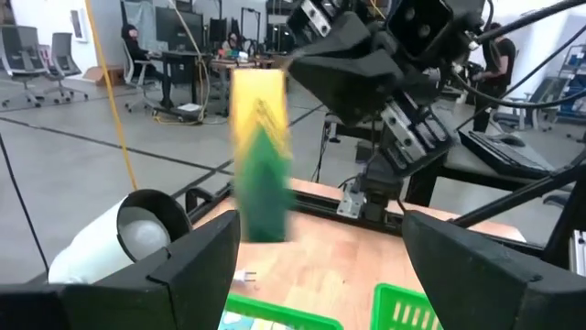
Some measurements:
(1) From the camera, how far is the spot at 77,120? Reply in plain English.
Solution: The distance between the lens and the spot at 77,120 is 3.88m.
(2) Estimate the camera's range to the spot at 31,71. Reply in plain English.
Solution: From the look of it, the spot at 31,71 is 4.33m from the camera.
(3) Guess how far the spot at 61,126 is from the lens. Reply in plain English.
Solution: Measured from the camera, the spot at 61,126 is 3.64m away.
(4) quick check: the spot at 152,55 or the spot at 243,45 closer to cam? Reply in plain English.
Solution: Between the spot at 152,55 and the spot at 243,45, the lens is nearest to the spot at 152,55.
